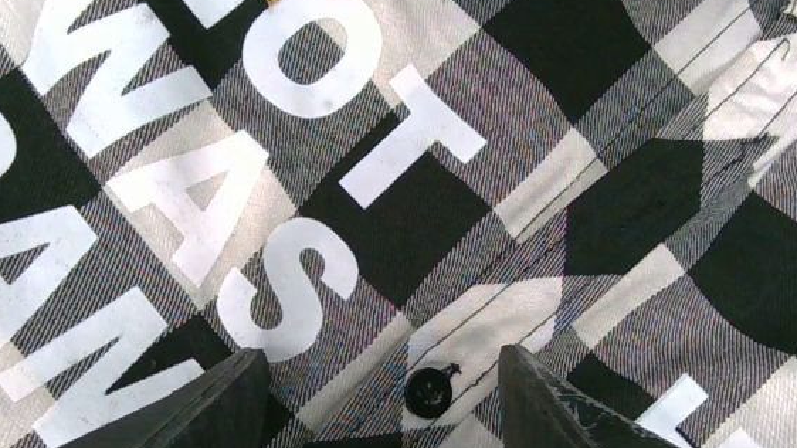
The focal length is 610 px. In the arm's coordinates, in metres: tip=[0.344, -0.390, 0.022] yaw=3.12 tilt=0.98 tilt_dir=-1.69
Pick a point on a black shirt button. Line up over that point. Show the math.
Black shirt button: at (430, 389)
Going straight down, the gripper lands at: (380, 359)
Error right in the picture ≈ 0.013 m
Error up in the picture ≈ -0.008 m
Picture right, in the arm's axes = (cos(yaw), sin(yaw)) = (cos(3.12), sin(3.12)) = (-1.000, 0.022)
Picture up, in the arm's axes = (-sin(yaw), cos(yaw)) = (-0.022, -1.000)
Move = error right * picture right + error up * picture up = 0.013 * (-1.000, 0.022) + (-0.008) * (-0.022, -1.000) = (-0.013, 0.008) m
New position = tip + move = (0.344, -0.390) + (-0.013, 0.008) = (0.331, -0.382) m
Distance to move = sqrt((-0.013)^2 + 0.008^2) = 0.015 m
Lined up before moving (within 0.02 m)? 0.015 < 0.02, so yes
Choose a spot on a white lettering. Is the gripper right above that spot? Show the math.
White lettering: at (206, 175)
Going straight down, the gripper lands at: (380, 359)
Error right in the picture ≈ -0.044 m
Error up in the picture ≈ 0.045 m
Picture right, in the arm's axes = (cos(yaw), sin(yaw)) = (cos(3.12), sin(3.12)) = (-1.000, 0.022)
Picture up, in the arm's axes = (-sin(yaw), cos(yaw)) = (-0.022, -1.000)
Move = error right * picture right + error up * picture up = -0.044 * (-1.000, 0.022) + 0.045 * (-0.022, -1.000) = (0.043, -0.046) m
New position = tip + move = (0.344, -0.390) + (0.043, -0.046) = (0.387, -0.436) m
Distance to move = sqrt(0.043^2 + (-0.046)^2) = 0.063 m
Lined up (within 0.02 m)? 0.063 >= 0.02, so no
